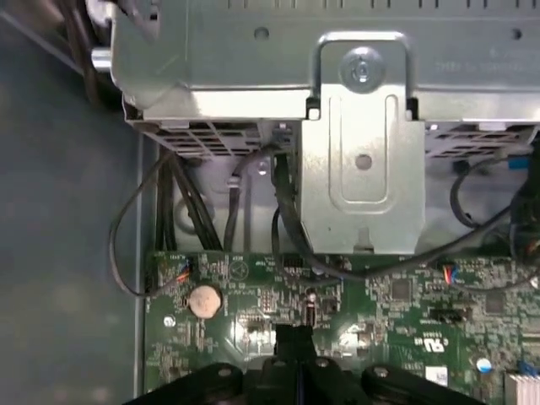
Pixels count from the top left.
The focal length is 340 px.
Would shifting the coin battery at (204, 299) to the left, in the camera's view, reduce its clearance from the metal drive cage? Answer: no
To tow the metal drive cage further from the centre of the photo, which side of it should the rope be tied to, left or right? Answer: right
